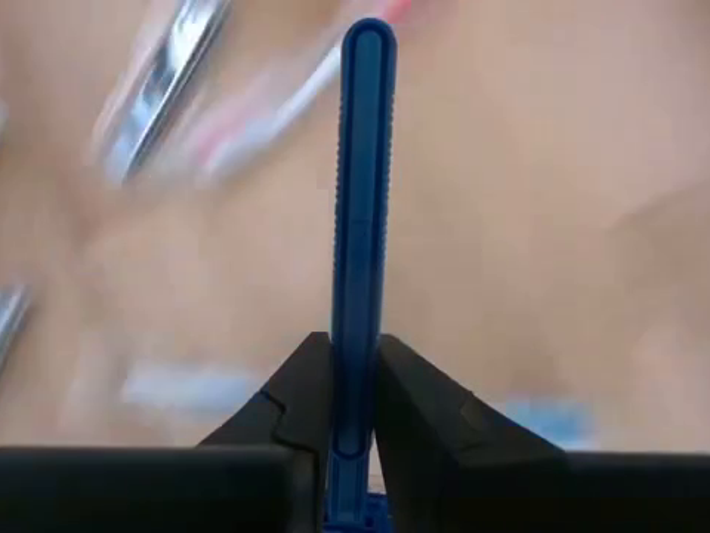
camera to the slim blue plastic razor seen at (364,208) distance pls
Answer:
85mm
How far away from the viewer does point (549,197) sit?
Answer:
181mm
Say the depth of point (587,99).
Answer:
184mm
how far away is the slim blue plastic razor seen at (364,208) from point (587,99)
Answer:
140mm
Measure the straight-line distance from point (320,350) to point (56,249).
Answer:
143mm
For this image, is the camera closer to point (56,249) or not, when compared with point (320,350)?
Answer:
no
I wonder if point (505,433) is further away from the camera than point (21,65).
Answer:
no
